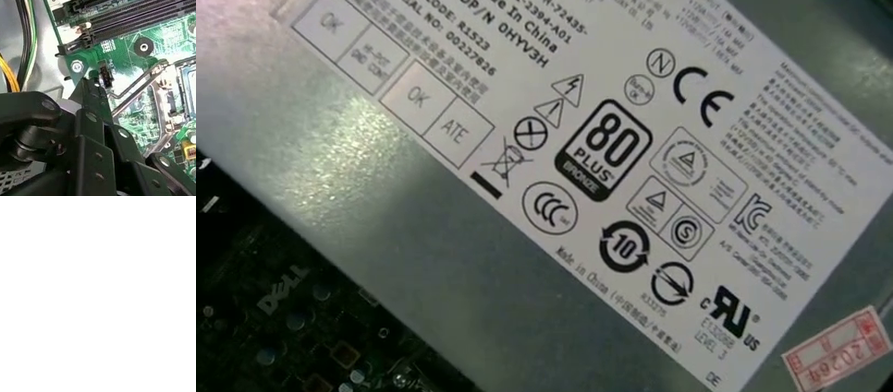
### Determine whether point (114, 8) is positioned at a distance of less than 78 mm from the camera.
No.

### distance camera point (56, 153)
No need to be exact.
107 mm.

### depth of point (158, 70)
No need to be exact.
189 mm.

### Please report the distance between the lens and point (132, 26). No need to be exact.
176 mm.

